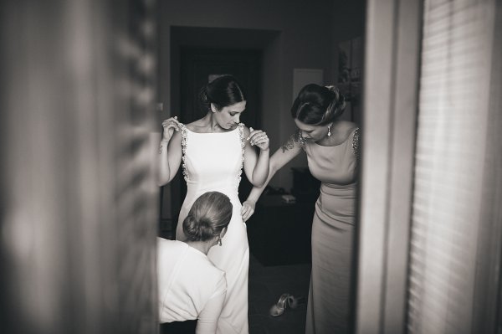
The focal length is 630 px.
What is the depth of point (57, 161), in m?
1.500
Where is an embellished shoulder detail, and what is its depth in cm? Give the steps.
Position in the image: (243, 148)
Edge pixels: (238, 183), (242, 123)
Size in pixels = sqrt((242 - 238)^2 + (183 - 123)^2) = 60 px
Actual size: about 29.8 cm
Depth = focal length * actual size / size in pixels = 630 * 29.8 / 60 = 312.9 cm
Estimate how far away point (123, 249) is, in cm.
156.8
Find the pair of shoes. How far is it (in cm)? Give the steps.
Position in the image: (285, 304)
Edge pixels: (270, 311), (303, 297)
Size in pixels = sqrt((303 - 270)^2 + (311 - 297)^2) = 36 px
Actual size: about 21.4 cm
Depth = focal length * actual size / size in pixels = 630 * 21.4 / 36 = 374.5 cm
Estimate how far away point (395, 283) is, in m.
1.731
